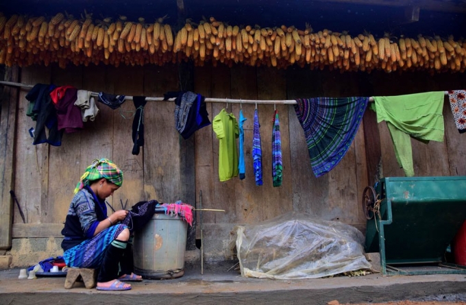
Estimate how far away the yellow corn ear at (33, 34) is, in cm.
449.6
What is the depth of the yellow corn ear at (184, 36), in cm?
464.5
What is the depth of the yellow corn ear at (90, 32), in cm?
454.7
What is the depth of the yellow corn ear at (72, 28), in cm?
454.1
